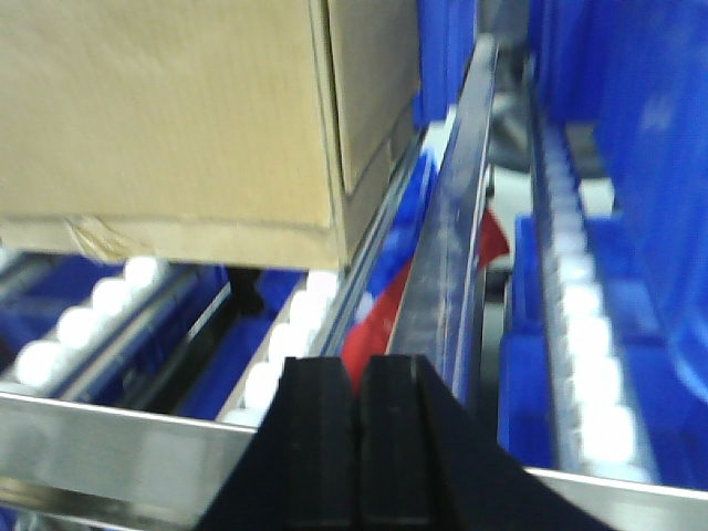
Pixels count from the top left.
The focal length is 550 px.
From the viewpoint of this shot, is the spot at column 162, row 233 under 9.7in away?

No.

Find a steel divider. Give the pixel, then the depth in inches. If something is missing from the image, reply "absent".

column 448, row 254, 13.8in

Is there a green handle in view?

No.

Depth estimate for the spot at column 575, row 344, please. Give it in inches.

12.2

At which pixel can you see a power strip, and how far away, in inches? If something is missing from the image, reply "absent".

absent

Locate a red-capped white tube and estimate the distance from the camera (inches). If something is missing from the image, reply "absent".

absent

